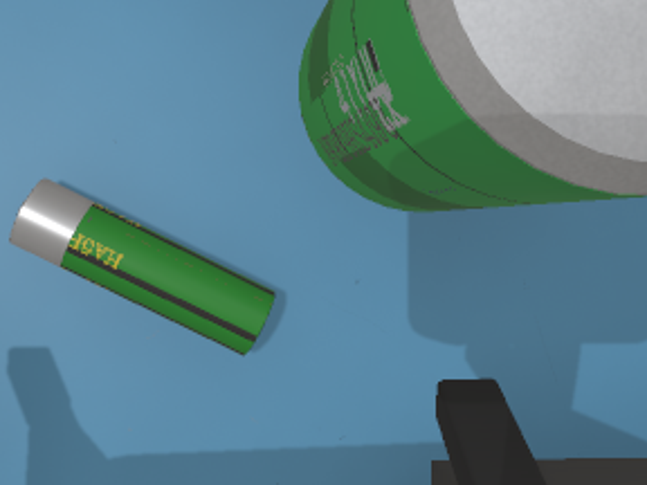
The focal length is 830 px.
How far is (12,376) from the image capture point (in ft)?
0.698

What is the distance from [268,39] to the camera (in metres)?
0.221

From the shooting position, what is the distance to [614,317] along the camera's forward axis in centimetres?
23.6

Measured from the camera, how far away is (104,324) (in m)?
0.216

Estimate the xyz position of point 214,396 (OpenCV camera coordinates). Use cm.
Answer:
(-2.9, 4.1, 22.0)

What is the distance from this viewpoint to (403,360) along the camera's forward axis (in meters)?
0.228

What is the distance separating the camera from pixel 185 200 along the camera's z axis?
0.716 ft

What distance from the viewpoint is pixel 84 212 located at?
199mm

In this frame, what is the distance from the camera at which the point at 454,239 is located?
0.229m

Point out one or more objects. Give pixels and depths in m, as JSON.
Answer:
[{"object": "battery", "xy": [142, 266], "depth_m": 0.199}]
